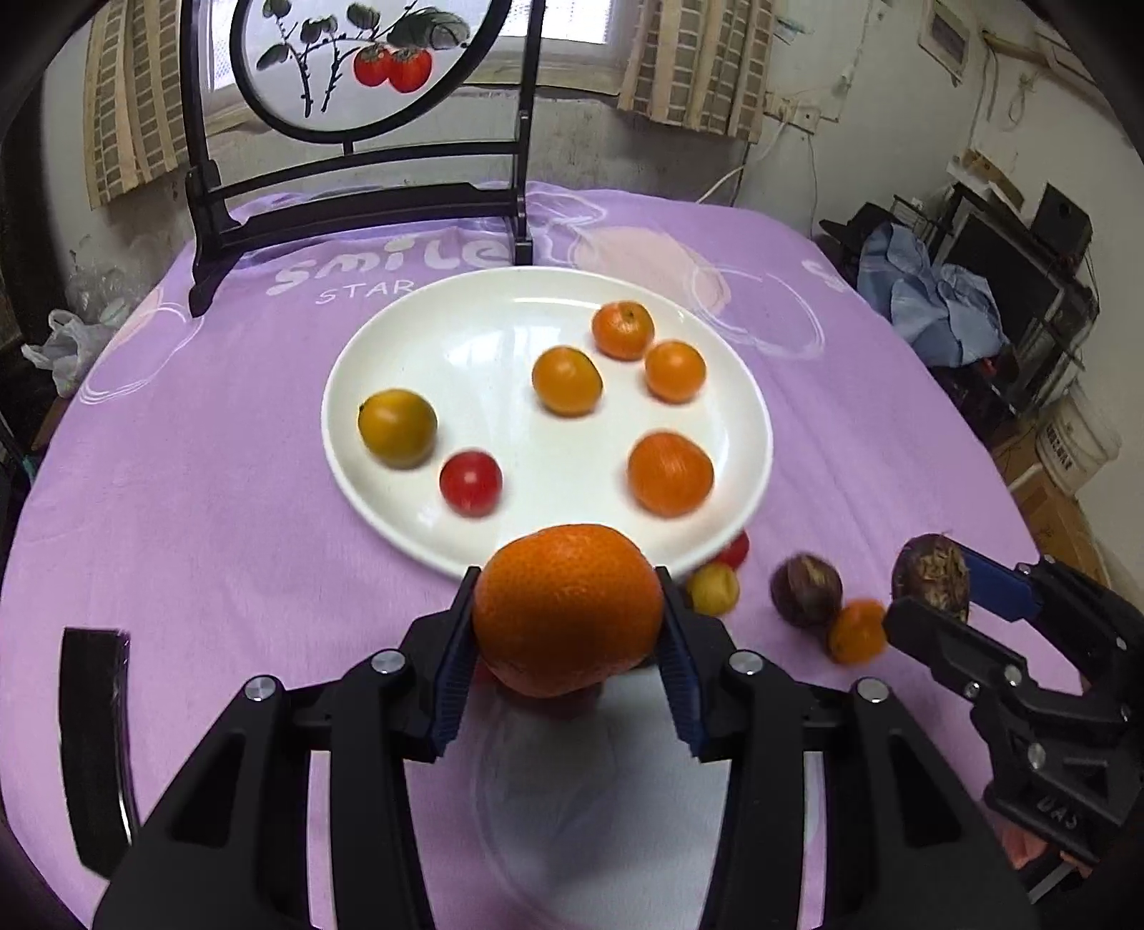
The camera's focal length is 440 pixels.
Cutting away the image from the top down, is the yellow fruit at pixel column 712, row 587 gone before the dark framed screen? No
Is a right pan the correct fix for the dark framed screen being off-centre? No
Would a gripper moving from the brown chestnut to the dark framed screen need to go leftward in the frame? Yes
To line the red tomato at pixel column 470, row 481 up vertically with the brown chestnut in the picture, must the red tomato at pixel column 470, row 481 slide to the left? No
Looking from the camera, on which side of the yellow fruit at pixel column 712, row 587 would you find the red tomato at pixel column 470, row 481, right or left? Left
With one ping from a sonar on the camera, would it pick up the echo off the dark framed screen after the one off the brown chestnut? Yes
